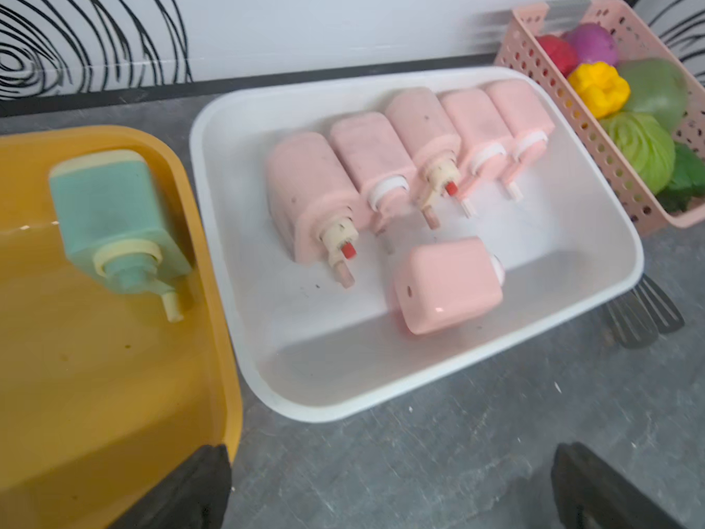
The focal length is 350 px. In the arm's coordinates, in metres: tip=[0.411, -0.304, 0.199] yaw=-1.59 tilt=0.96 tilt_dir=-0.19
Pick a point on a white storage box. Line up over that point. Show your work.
White storage box: at (327, 351)
Spot straight below the gripper: (326, 454)
Error right in the picture ≈ -0.004 m
Error up in the picture ≈ 0.070 m
Picture right, in the arm's axes = (cos(yaw), sin(yaw)) = (cos(-1.59), sin(-1.59)) = (-0.019, -1.000)
Picture up, in the arm's axes = (-sin(yaw), cos(yaw)) = (1.000, -0.019)
Move = error right × picture right + error up × picture up = -0.004 × (-0.019, -1.000) + 0.070 × (1.000, -0.019) = (0.070, 0.003) m
Goal = tip + move = (0.411, -0.304) + (0.070, 0.003) = (0.481, -0.301) m
Distance to move = √(0.070² + 0.003²) = 0.070 m
Lined up before moving (within 0.02 m)? 0.070 ≥ 0.02, so no
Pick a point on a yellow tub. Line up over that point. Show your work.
Yellow tub: at (56, 397)
Spot straight below the gripper: (326, 454)
Error right in the picture ≈ -0.182 m
Error up in the picture ≈ 0.033 m
Picture right, in the arm's axes = (cos(yaw), sin(yaw)) = (cos(-1.59), sin(-1.59)) = (-0.019, -1.000)
Picture up, in the arm's axes = (-sin(yaw), cos(yaw)) = (1.000, -0.019)
Move = error right × picture right + error up × picture up = -0.182 × (-0.019, -1.000) + 0.033 × (1.000, -0.019) = (0.036, 0.181) m
Goal = tip + move = (0.411, -0.304) + (0.036, 0.181) = (0.447, -0.123) m
Distance to move = √(0.036² + 0.181²) = 0.185 m
Lined up before moving (within 0.02 m)? 0.185 ≥ 0.02, so no
